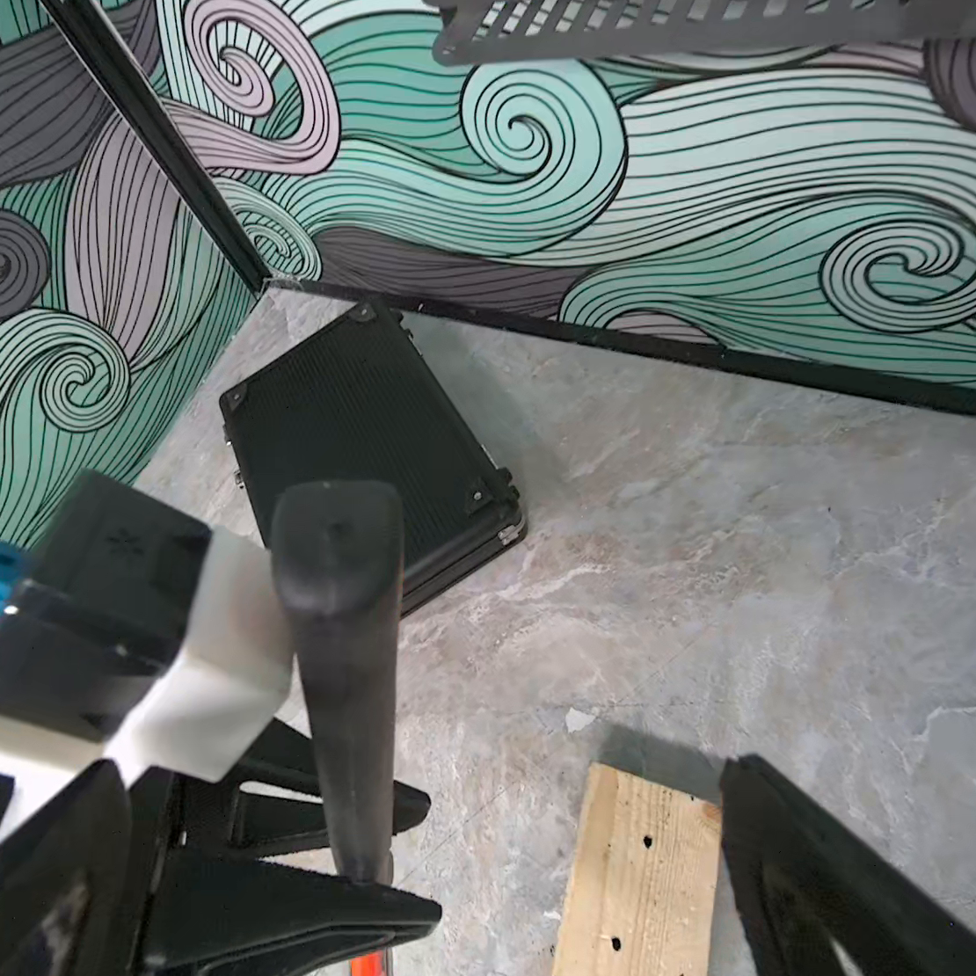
Q1. Please tell me if, in the camera image, the end effector must shift up or down to be aimed at the wooden block @ <646, 859>.
A1. Down.

Q2. If the gripper moves 30 cm in the direction it points, is it still short of the wooden block @ <646, 859>, or not?
A2. No.

Q3. left or right to line up w/ the wooden block @ <646, 859>?
A3. Right.

